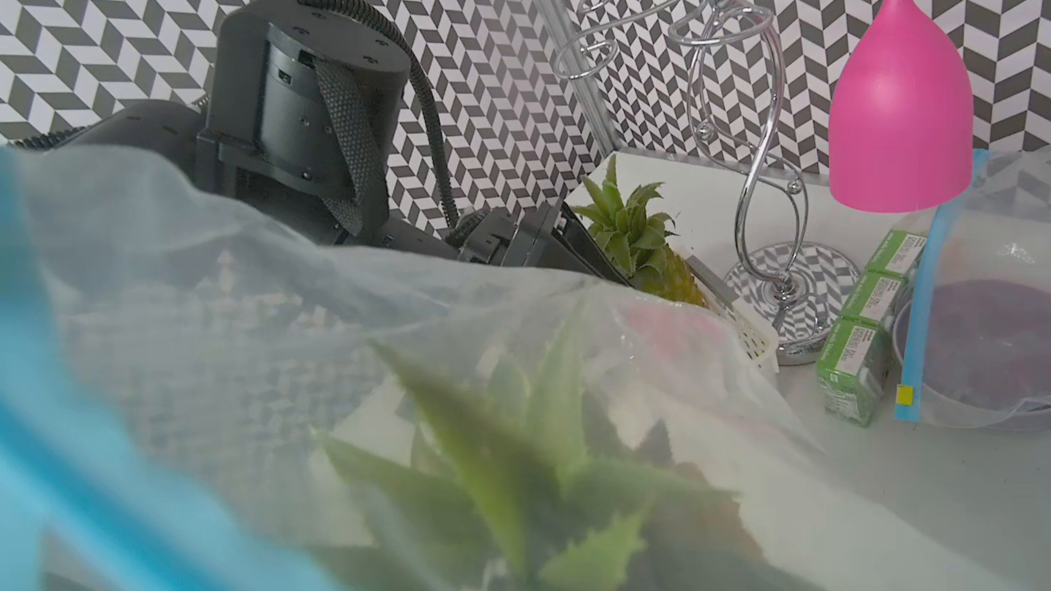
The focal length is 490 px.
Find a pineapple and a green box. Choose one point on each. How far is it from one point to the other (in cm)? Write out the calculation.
Pineapple: pixel (646, 249), depth ≈ 45.0 cm
Green box: pixel (851, 369), depth ≈ 37.4 cm
Gap across the image ≈ 16.0 cm
Depth gap = 45.0 - 37.4 = 7.6 cm
Total distance = √(gap across the image² + depth gap²) = √(16.0² + 7.6²) = 17.7 cm
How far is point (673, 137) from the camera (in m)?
0.786
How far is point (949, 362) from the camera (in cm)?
35.6
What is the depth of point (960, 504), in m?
0.320
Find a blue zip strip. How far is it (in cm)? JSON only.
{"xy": [915, 371], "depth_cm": 35.1}
